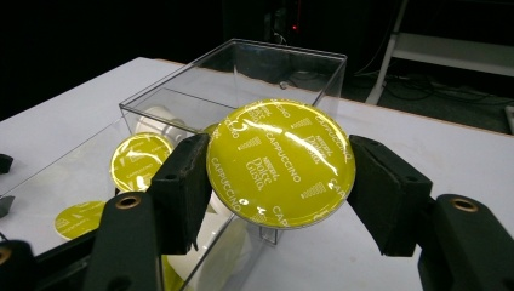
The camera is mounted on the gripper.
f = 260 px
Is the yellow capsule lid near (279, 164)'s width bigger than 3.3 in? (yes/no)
No.

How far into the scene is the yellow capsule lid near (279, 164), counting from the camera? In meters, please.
0.081

